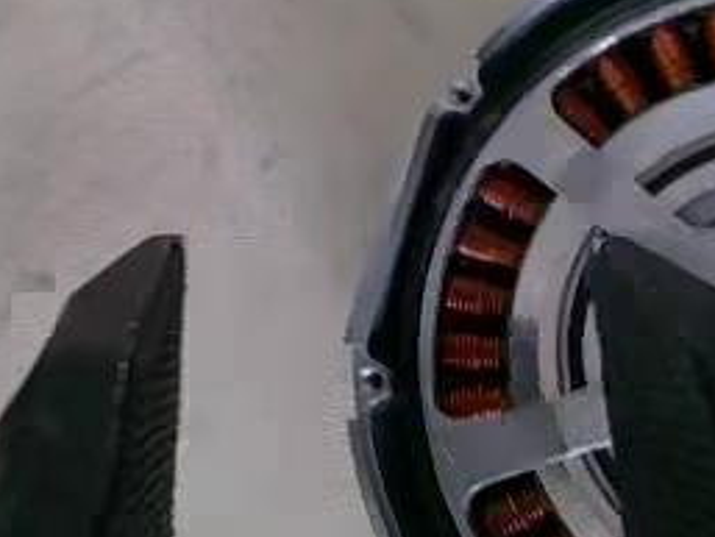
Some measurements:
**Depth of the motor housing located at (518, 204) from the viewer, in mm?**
108 millimeters

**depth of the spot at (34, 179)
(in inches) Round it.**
7 inches

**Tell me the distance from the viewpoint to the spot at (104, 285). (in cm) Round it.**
9 centimeters

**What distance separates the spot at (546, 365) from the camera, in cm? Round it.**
11 centimeters

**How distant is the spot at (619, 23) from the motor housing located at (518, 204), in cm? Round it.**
2 centimeters

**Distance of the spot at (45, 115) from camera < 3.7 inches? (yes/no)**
No

